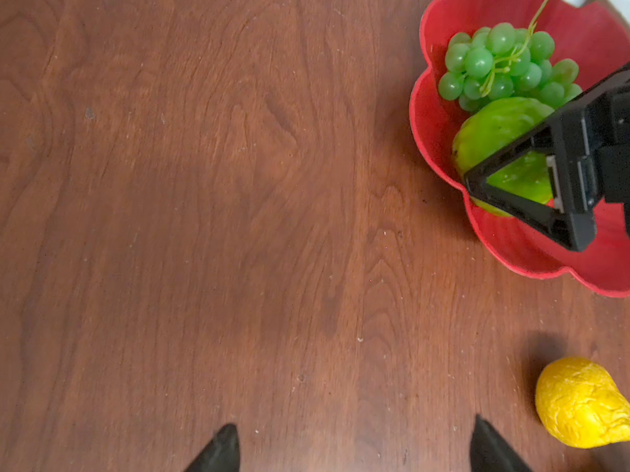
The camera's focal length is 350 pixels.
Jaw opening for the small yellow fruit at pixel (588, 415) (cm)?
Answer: Measured across, the small yellow fruit at pixel (588, 415) comes to 5.1 centimetres.
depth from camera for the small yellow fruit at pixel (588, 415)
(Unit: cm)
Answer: The range from the camera to the small yellow fruit at pixel (588, 415) is 21.7 centimetres.
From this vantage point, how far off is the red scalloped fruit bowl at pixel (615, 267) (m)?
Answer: Measured from the camera, the red scalloped fruit bowl at pixel (615, 267) is 0.255 metres away.
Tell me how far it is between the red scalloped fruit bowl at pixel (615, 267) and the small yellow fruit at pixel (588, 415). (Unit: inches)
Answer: The actual distance between the red scalloped fruit bowl at pixel (615, 267) and the small yellow fruit at pixel (588, 415) is close to 4.0 inches.
